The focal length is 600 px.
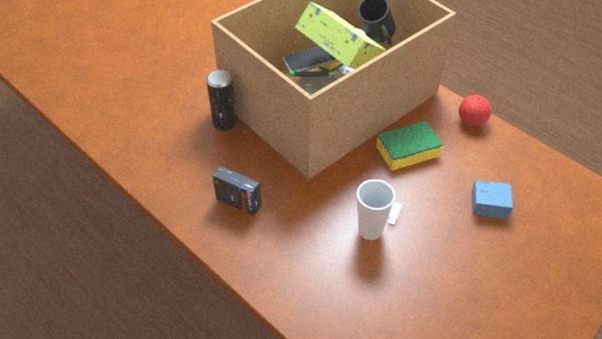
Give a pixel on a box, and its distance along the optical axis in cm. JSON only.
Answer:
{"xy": [337, 37], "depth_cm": 118.9}

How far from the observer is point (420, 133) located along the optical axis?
124.9 centimetres

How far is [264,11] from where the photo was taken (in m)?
1.268

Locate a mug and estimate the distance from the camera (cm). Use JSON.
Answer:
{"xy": [374, 12], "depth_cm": 131.0}

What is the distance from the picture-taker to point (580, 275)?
42.29 inches

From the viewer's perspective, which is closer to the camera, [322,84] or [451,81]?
[322,84]

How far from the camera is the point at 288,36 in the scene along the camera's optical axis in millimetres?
1370

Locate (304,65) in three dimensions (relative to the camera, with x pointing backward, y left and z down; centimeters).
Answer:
(-132.8, -0.7, -23.1)

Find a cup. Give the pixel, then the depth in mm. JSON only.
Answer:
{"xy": [373, 198], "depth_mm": 1107}

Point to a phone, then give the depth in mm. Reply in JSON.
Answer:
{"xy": [308, 59], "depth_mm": 1343}

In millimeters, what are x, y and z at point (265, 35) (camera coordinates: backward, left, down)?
(-1316, 78, -295)

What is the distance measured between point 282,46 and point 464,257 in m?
0.626

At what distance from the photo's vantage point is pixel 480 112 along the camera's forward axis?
1.267 m

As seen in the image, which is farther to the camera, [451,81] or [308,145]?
[451,81]

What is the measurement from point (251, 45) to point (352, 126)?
0.297 metres

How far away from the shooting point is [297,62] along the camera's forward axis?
1.341m

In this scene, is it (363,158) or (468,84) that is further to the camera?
(468,84)

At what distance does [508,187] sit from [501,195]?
0.087 ft

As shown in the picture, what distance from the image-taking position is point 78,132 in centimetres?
129.8

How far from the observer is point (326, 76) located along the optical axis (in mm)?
1278

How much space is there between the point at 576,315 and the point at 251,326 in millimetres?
897
